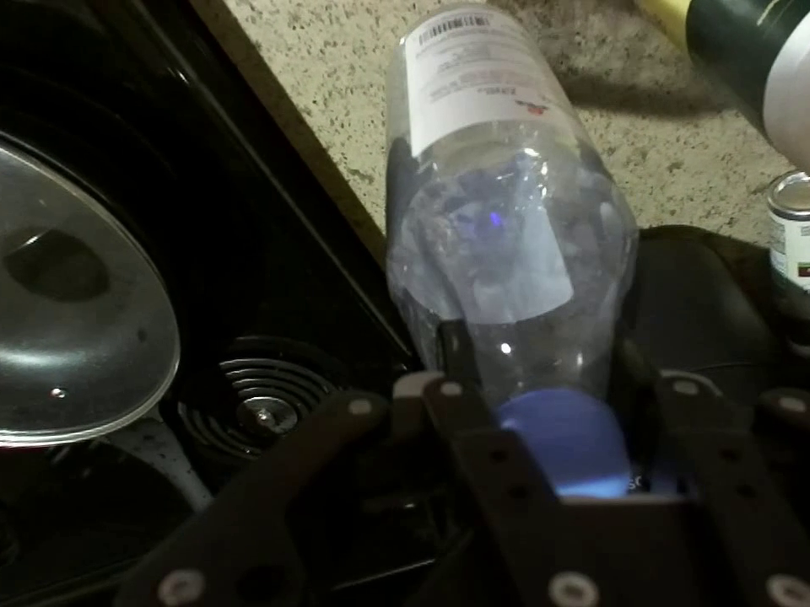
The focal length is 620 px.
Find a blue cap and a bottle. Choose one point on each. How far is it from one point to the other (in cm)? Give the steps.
Blue cap: pixel (564, 424), depth ≈ 13.8 cm
Bottle: pixel (511, 230), depth ≈ 16.6 cm
Offset in the image plane ≈ 4.7 cm
Depth offset = 16.6 - 13.8 = 2.8 cm
Distance = √(offset in the image plane² + depth offset²) = √(4.7² + 2.8²) = 5.5 cm
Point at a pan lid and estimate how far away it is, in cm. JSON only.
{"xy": [32, 334], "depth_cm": 45.1}
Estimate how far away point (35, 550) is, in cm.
69.6
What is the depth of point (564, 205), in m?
0.168
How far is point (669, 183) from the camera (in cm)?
48.9
